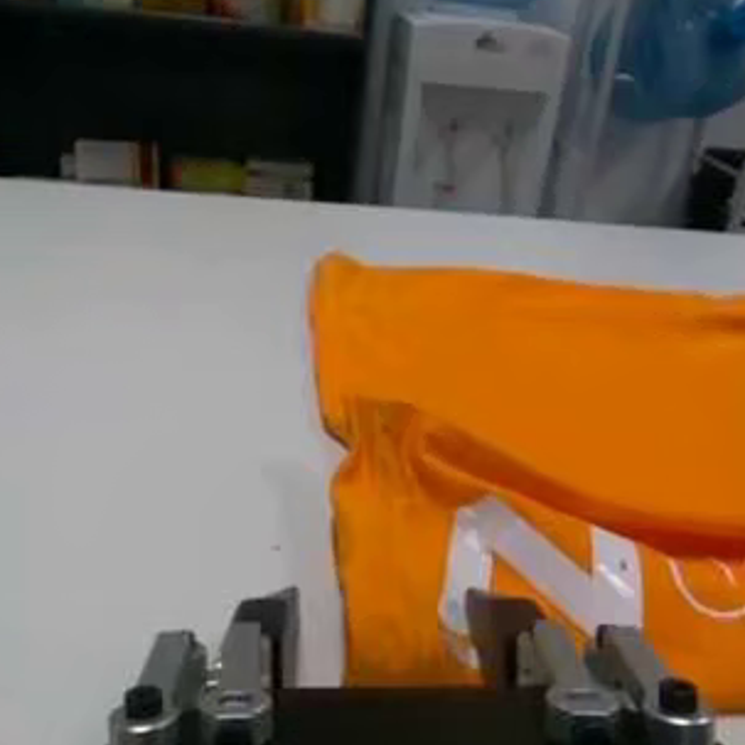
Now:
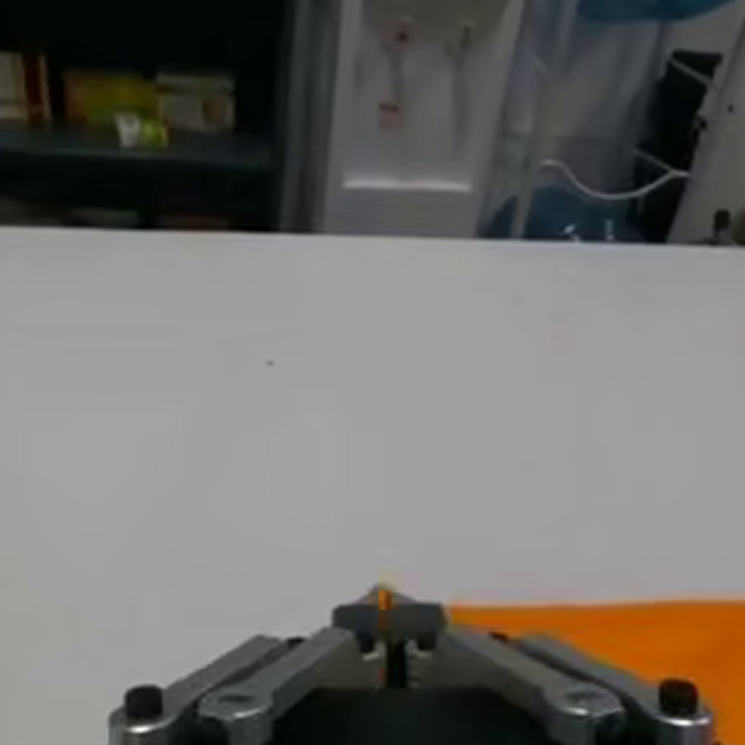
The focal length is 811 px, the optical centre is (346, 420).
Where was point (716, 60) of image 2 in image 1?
[743, 155]
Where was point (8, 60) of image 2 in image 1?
[127, 147]
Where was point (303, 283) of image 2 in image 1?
[329, 225]
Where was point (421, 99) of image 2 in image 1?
[471, 180]
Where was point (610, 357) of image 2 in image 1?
[532, 268]
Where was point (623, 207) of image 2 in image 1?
hidden
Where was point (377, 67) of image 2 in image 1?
[433, 152]
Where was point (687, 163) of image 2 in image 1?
hidden
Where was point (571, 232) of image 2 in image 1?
hidden
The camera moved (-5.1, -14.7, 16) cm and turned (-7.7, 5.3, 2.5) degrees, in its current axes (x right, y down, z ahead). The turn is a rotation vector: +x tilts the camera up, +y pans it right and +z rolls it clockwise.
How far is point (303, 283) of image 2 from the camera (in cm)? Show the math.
In image 1: (329, 225)
Lens distortion: small
With the camera's turn undone = (329, 225) rotated by (7.7, -5.3, -2.5) degrees = (240, 106)
Disparity in y = 106 - 283 = -177 px
Pixels from centre = 106 - 420 = -314 px
Depth = (focal length * move down - pixels from centre * move ahead) / disparity = (811 * (-14.7) - (-314) * 16) / (-177) = (-11921.7 - (-5024)) / (-177) = -6897.7 / (-177) = 39.0 cm
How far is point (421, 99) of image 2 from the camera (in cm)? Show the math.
In image 1: (471, 180)
Lens distortion: small
With the camera's turn undone = (471, 180) rotated by (7.7, -5.3, -2.5) degrees = (386, 55)
Disparity in y = 55 - 99 = -44 px
Pixels from centre = 55 - 420 = -365 px
Depth = (focal length * move down - pixels from centre * move ahead) / disparity = (811 * (-14.7) - (-365) * 16) / (-44) = (-11921.7 - (-5840)) / (-44) = -6081.7 / (-44) = 138.2 cm
